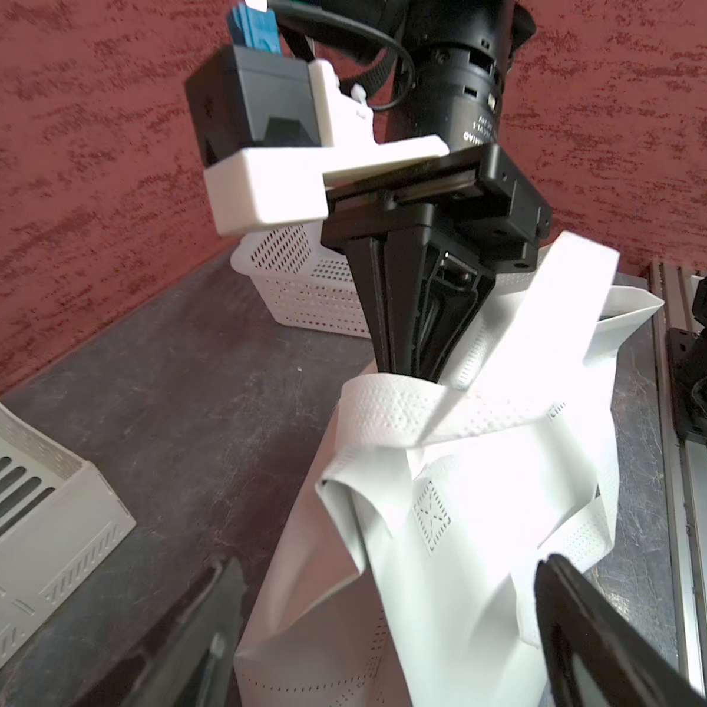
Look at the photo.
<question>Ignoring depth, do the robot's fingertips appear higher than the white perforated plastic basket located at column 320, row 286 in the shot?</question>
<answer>No</answer>
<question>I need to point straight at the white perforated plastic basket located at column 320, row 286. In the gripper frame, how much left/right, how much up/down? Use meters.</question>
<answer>0.080 meters left and 0.059 meters down</answer>
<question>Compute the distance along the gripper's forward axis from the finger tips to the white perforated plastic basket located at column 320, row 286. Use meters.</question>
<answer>Roughly 0.386 meters</answer>
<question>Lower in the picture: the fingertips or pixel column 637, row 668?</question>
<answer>Pixel column 637, row 668</answer>
